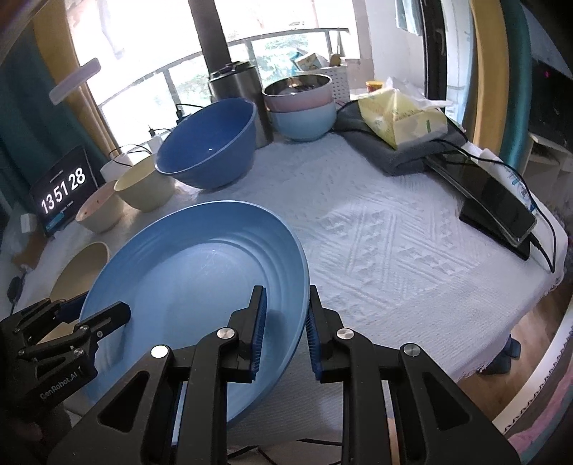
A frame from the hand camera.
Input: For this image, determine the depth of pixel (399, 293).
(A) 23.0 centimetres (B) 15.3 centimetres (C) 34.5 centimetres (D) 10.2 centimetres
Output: (B)
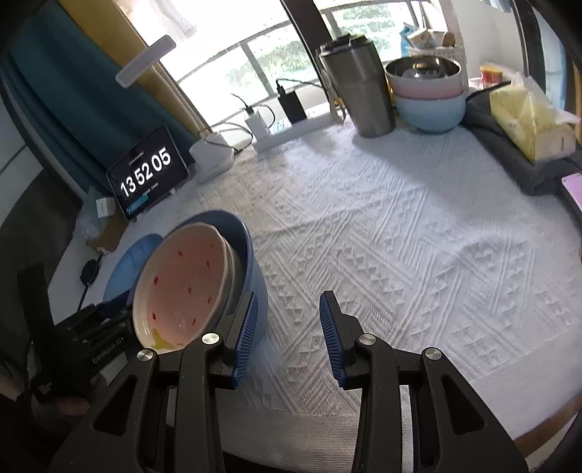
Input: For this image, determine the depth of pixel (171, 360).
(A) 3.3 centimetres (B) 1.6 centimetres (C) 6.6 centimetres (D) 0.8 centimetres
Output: (C)
